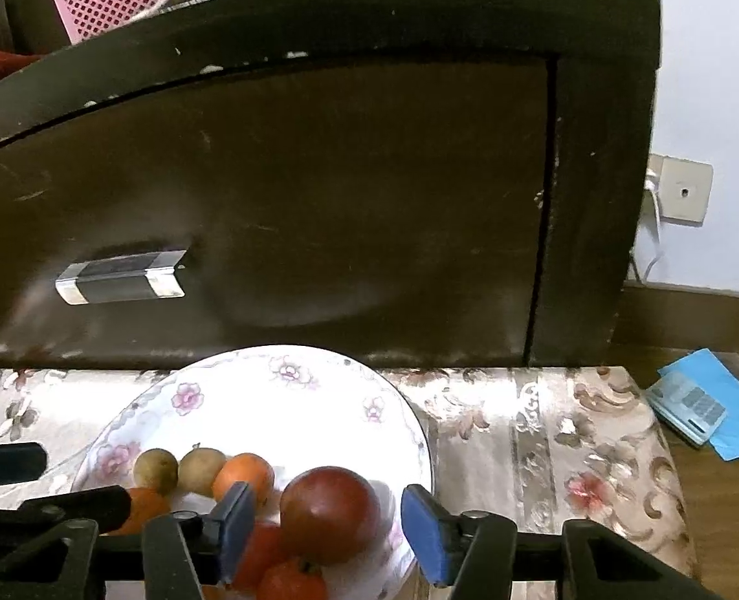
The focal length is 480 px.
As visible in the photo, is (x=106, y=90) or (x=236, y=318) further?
(x=236, y=318)

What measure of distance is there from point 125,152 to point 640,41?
0.242 m

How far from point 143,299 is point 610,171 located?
247mm

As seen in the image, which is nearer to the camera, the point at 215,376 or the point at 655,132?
the point at 215,376

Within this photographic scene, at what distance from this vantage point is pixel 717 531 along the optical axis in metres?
0.419

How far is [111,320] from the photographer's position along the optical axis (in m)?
0.284

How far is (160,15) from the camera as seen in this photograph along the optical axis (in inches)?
6.69

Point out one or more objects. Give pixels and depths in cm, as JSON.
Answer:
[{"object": "floral-covered stool", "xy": [552, 439], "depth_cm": 23.2}, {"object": "white floral plate", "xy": [261, 393], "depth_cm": 26.2}, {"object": "dark red fruit", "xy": [330, 514], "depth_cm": 16.9}]

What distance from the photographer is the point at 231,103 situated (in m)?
0.197

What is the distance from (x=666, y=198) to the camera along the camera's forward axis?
569 millimetres

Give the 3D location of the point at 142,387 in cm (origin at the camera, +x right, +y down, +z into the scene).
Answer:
(-15.1, 5.5, 29.1)

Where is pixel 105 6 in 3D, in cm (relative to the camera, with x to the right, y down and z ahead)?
(-23.9, -29.6, 34.6)

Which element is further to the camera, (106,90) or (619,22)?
(106,90)

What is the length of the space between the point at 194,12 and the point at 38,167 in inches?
5.21

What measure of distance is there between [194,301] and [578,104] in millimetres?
226

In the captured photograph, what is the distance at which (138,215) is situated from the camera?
236mm

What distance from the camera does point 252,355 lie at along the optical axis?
264mm

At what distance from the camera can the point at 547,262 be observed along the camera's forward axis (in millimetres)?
224
